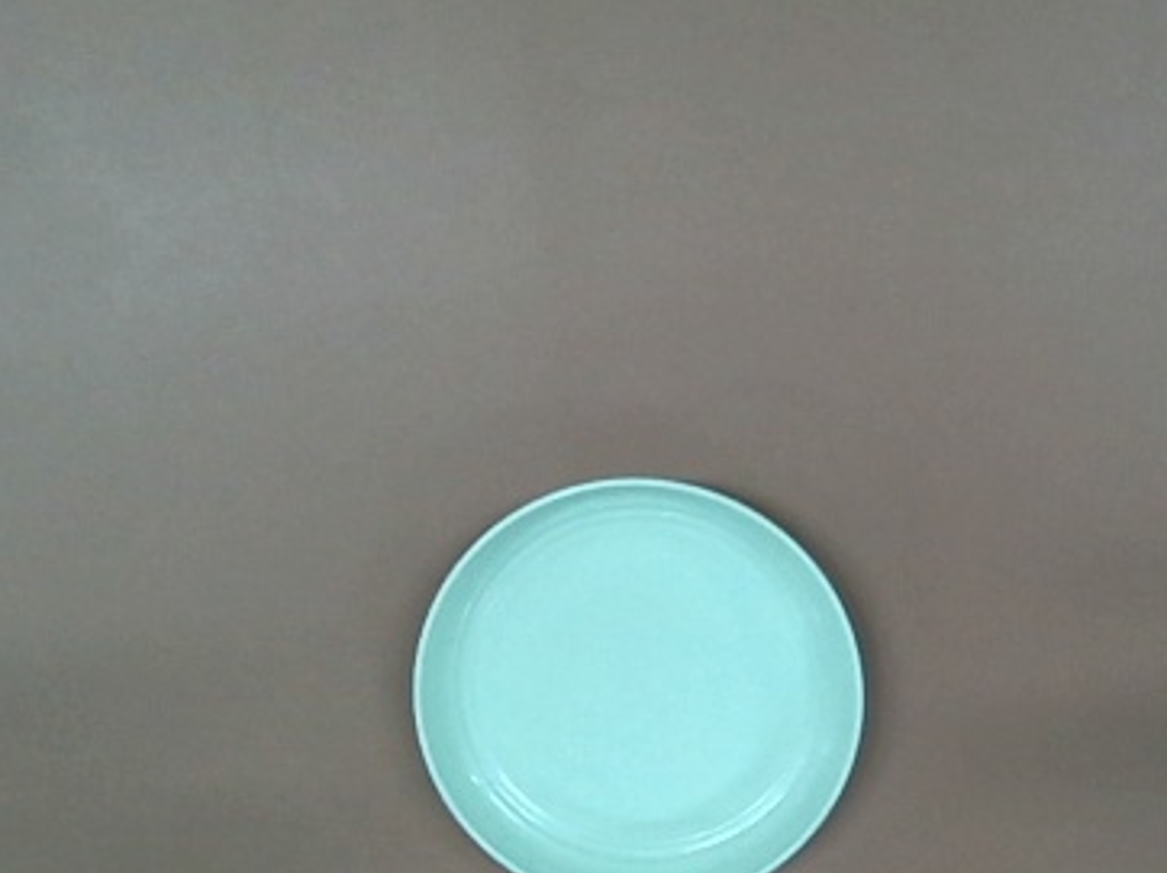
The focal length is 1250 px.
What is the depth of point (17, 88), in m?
0.533
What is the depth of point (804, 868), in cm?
59.0
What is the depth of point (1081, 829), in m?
0.583
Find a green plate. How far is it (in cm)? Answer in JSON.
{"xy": [633, 658], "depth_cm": 56.9}
